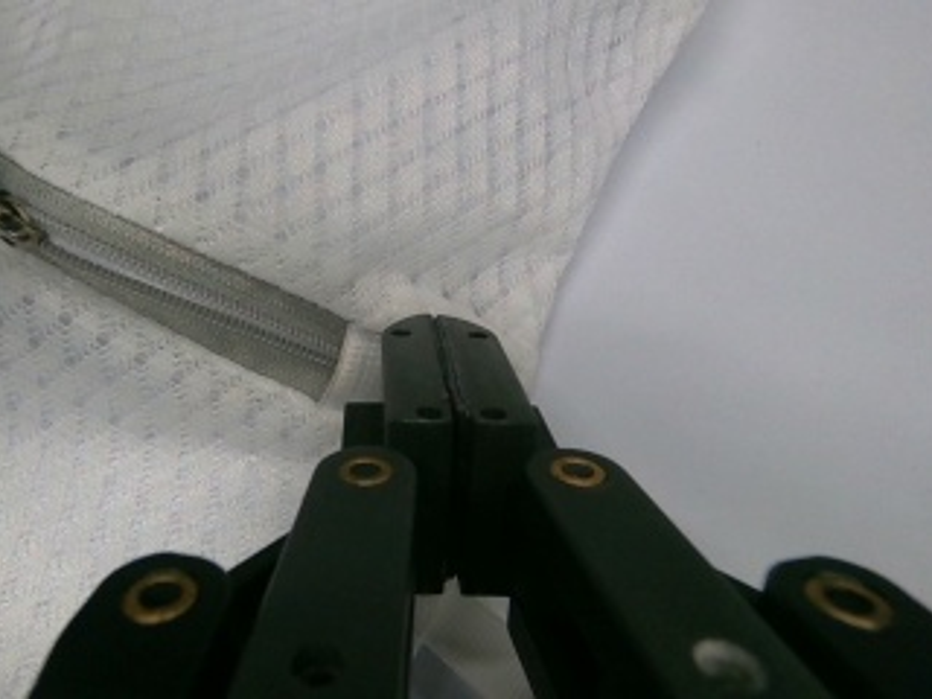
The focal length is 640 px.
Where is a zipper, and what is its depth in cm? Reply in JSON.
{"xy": [231, 313], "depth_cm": 10.5}
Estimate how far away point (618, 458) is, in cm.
11.6
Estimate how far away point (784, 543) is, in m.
0.11
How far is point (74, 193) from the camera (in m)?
0.11
